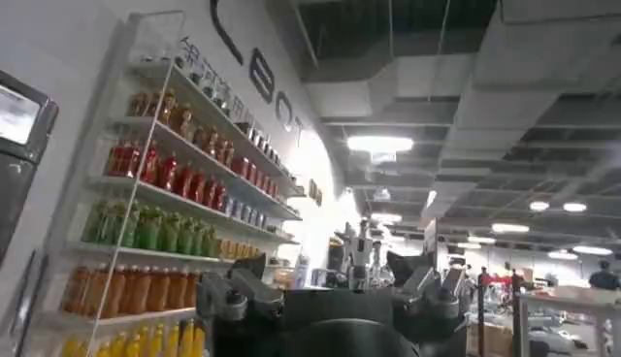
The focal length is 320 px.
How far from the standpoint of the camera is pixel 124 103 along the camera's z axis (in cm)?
171.0

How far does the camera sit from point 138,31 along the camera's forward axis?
1.771 meters

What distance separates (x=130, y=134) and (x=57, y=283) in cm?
77.1

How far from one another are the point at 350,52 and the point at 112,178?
3.969 m

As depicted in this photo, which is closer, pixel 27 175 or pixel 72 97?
pixel 27 175

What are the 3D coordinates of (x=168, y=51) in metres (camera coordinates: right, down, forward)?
(-0.882, -0.801, 1.926)

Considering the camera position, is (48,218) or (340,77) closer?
(48,218)

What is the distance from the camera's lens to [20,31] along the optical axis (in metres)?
1.291

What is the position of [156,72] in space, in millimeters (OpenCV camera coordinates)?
(-834, -595, 1688)

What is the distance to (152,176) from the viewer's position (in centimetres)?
171.2

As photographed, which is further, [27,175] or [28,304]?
[28,304]

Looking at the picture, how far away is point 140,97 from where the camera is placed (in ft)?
5.689

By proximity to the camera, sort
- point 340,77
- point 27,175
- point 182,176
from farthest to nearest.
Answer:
point 340,77, point 182,176, point 27,175

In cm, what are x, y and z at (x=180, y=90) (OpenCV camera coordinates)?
(-76.8, -54.1, 184.1)

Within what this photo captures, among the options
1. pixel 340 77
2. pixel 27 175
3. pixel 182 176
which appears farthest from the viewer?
pixel 340 77

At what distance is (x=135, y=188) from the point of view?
144.4 centimetres

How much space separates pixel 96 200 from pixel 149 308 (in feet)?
2.051

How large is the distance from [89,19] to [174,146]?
0.716m

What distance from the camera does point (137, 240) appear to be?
1.597 m

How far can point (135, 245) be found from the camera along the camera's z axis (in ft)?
5.195

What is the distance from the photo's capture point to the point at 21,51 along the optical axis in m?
1.296

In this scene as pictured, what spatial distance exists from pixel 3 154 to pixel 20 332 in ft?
3.942

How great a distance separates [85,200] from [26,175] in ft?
3.482
